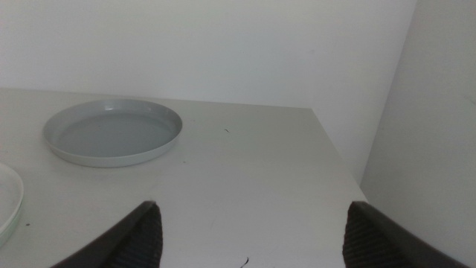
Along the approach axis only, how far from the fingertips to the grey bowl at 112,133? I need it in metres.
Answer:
Around 0.366 m
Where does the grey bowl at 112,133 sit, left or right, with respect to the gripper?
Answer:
Left
